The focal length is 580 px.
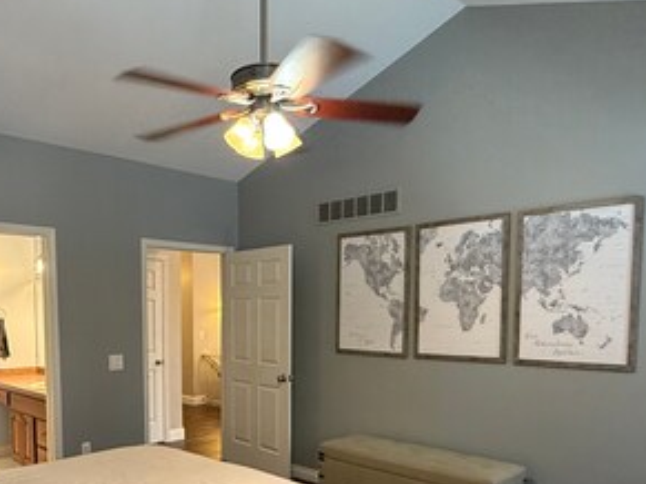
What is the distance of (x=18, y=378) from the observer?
4882 millimetres

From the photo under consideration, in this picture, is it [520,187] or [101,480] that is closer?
[101,480]

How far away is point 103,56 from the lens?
342 centimetres

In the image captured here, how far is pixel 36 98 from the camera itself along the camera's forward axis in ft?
11.7

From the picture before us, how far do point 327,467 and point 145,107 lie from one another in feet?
8.88

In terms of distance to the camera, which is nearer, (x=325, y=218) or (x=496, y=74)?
(x=496, y=74)

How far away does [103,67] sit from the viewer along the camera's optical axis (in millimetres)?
3498

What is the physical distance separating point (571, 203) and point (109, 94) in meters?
2.82

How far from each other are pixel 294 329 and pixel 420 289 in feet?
3.93

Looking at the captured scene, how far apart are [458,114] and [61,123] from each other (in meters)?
2.57

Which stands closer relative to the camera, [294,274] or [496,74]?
[496,74]

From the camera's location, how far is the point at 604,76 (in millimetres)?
3490

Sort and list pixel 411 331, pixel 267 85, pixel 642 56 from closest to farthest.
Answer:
pixel 267 85 < pixel 642 56 < pixel 411 331

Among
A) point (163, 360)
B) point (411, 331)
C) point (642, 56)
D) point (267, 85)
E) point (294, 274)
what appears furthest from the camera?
point (163, 360)

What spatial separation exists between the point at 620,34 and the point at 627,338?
1571mm

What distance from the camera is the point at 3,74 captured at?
10.9 feet

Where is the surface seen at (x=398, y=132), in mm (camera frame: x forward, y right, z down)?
(4257, 475, -694)

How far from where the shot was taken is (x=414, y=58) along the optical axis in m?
4.26

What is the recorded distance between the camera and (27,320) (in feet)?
17.8

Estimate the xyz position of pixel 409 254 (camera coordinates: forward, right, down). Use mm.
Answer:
(4106, 562, 122)

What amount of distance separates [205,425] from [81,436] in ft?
9.42

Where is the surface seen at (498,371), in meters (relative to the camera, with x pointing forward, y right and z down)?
(3.64, 1.06, 0.83)

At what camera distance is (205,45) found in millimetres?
3538
